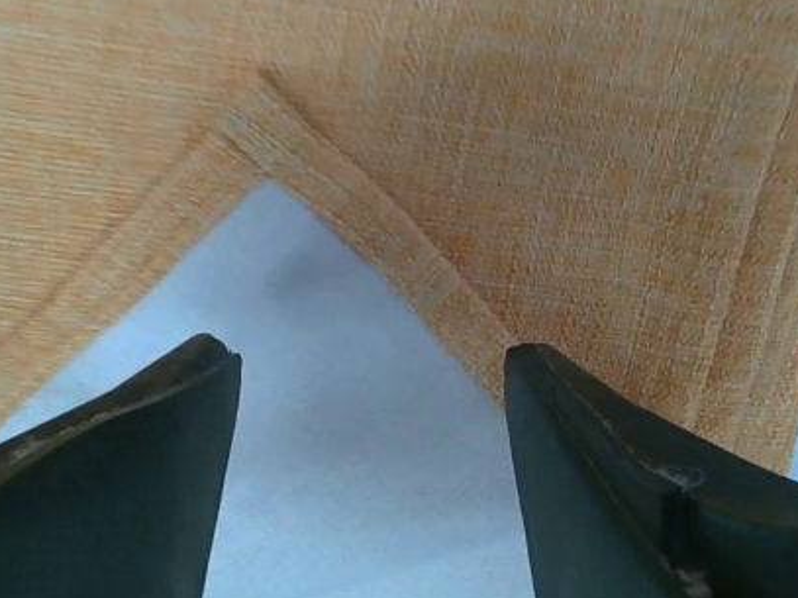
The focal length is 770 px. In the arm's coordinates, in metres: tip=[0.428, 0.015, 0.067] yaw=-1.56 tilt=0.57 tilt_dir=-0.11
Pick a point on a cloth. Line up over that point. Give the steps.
Cloth: at (0, 24)
Where the gripper would land: (364, 304)
Error right in the image ≈ -0.077 m
Error up in the image ≈ 0.064 m
Image right, in the arm's axes = (cos(yaw), sin(yaw)) = (cos(-1.56), sin(-1.56)) = (0.011, -1.000)
Image up, in the arm's axes = (-sin(yaw), cos(yaw)) = (1.000, 0.011)
Move = error right · image right + error up · image up = -0.077 · (0.011, -1.000) + 0.064 · (1.000, 0.011) = (0.063, 0.078) m
Goal = tip + move = (0.428, 0.015) + (0.063, 0.078) = (0.491, 0.093) m
Distance to move = √(0.063² + 0.078²) = 0.100 m
Lined up to begin with (within 0.02 m)? 0.100 ≥ 0.02, so no
